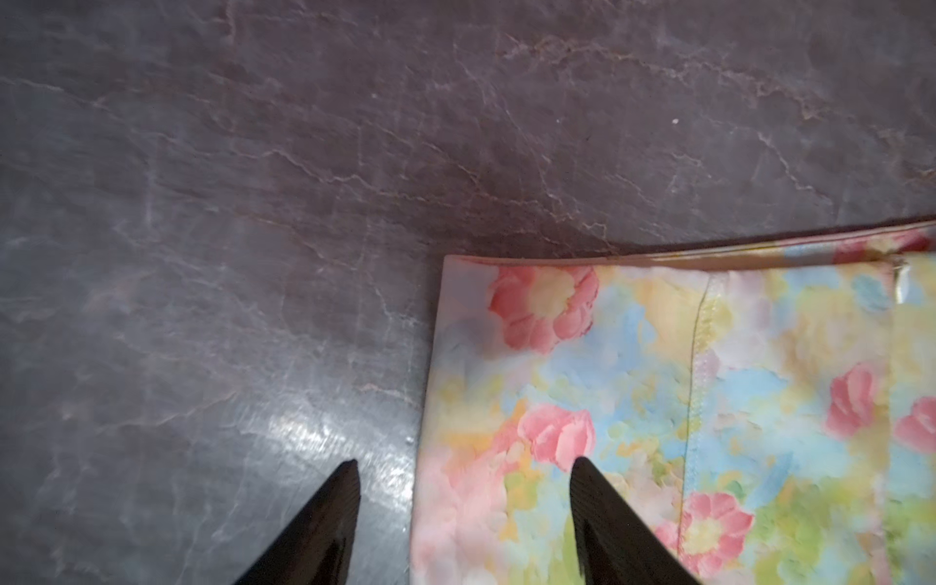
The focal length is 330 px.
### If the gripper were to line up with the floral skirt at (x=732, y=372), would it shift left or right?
right

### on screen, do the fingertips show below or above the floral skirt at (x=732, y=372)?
below

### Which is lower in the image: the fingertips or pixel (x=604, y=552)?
pixel (x=604, y=552)

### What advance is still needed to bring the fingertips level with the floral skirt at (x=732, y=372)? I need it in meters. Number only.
0.054

